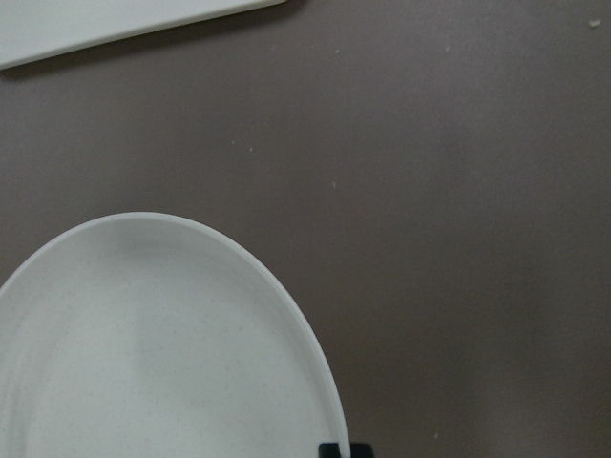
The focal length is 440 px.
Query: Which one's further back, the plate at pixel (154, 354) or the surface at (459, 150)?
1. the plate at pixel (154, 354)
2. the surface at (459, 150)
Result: 2. the surface at (459, 150)
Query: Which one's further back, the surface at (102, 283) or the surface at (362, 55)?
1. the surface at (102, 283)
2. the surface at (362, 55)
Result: 2. the surface at (362, 55)
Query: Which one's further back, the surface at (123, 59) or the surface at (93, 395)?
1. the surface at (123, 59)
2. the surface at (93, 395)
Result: 1. the surface at (123, 59)
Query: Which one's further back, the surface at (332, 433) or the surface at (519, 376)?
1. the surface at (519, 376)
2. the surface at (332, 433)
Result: 1. the surface at (519, 376)
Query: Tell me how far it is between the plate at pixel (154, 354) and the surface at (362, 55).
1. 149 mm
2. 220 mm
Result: 2. 220 mm
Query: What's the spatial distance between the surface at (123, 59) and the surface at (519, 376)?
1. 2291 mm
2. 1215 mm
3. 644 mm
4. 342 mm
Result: 4. 342 mm
